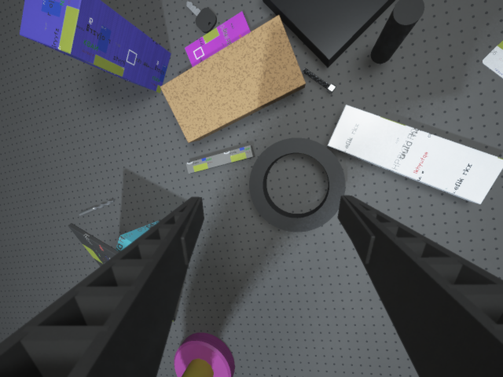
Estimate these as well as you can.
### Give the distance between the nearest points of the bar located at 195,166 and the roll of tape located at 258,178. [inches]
roughly 0.3 inches

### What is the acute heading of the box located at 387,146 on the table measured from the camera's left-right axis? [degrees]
roughly 22°

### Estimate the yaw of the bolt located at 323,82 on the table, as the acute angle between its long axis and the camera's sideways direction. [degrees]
roughly 37°

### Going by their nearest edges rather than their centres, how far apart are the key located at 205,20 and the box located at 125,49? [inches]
roughly 1.9 inches

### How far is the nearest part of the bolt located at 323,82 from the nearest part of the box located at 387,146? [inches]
roughly 0.9 inches

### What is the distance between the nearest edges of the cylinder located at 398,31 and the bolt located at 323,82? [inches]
roughly 1.8 inches

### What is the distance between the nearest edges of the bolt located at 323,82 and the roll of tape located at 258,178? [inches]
roughly 2.2 inches

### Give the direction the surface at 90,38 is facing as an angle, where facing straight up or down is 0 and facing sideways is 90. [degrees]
roughly 90°

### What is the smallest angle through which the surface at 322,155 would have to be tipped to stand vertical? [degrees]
roughly 90°

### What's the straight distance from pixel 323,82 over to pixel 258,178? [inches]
roughly 5.2 inches

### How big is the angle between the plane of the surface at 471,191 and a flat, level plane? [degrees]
roughly 0°

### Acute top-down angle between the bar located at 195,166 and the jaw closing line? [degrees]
roughly 13°

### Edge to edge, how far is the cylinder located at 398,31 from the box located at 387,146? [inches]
roughly 2.2 inches

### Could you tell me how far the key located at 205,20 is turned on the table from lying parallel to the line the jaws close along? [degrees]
roughly 45°

